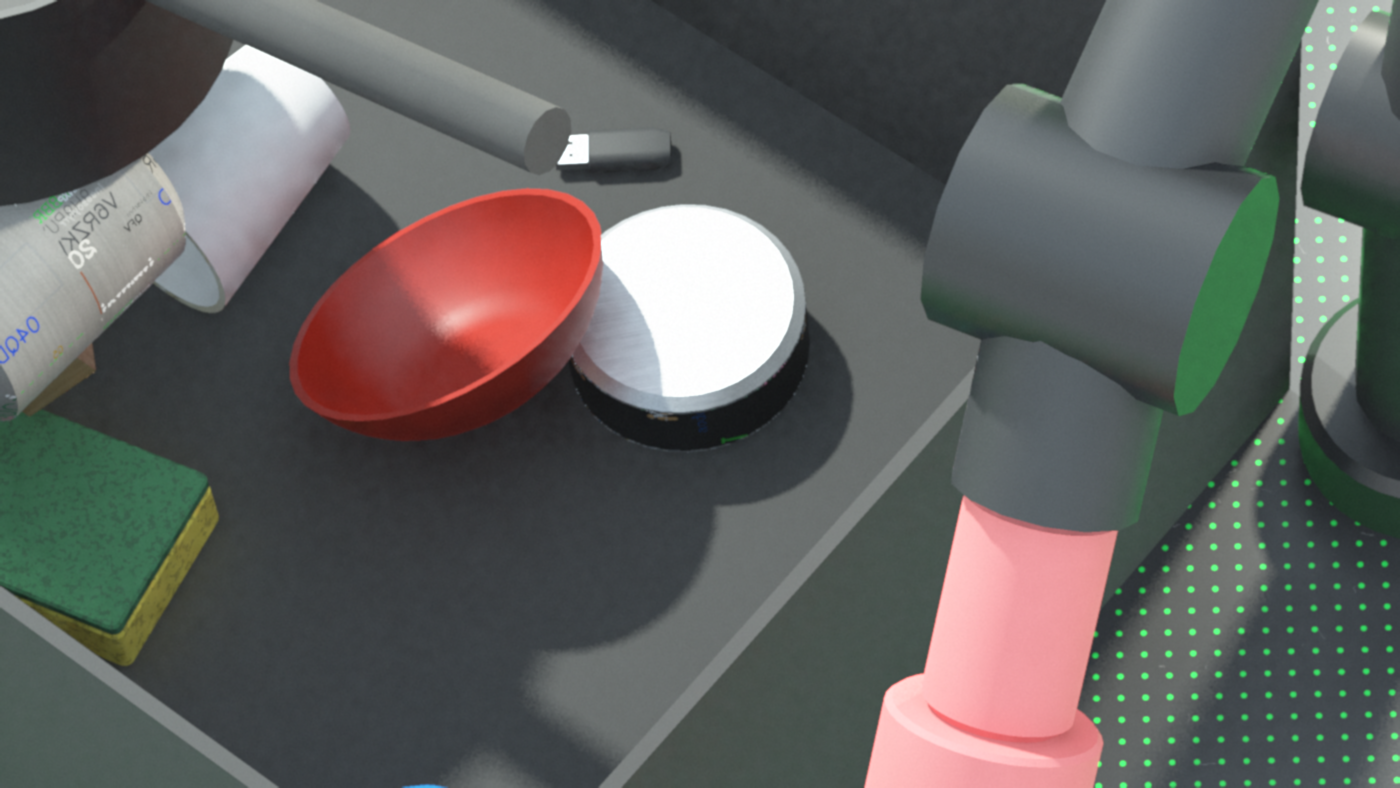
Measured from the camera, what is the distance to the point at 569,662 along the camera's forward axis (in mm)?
1807

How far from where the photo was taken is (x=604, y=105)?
192.6 centimetres

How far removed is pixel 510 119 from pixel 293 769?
29.5 cm

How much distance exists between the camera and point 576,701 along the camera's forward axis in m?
1.799

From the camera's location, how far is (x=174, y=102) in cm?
175.4

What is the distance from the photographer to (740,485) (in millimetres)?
1838

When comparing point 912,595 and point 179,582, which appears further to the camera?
point 179,582

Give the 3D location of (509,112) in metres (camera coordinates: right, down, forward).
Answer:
(-0.058, -0.085, 1.604)

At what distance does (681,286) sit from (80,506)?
220 millimetres

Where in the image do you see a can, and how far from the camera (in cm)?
[692,330], 183.1 cm

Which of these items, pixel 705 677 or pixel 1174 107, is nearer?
pixel 1174 107

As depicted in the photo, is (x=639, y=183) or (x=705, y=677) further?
(x=639, y=183)

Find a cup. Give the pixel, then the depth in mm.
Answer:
(245, 170), 1853 mm

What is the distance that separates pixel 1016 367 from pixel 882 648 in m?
0.281

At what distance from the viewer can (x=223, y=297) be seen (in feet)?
6.107

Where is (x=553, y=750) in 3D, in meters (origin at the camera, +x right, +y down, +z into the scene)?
(-0.049, 0.120, 1.790)

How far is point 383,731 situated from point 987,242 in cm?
49.0

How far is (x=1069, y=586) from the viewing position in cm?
140.4

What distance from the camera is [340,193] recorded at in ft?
6.282
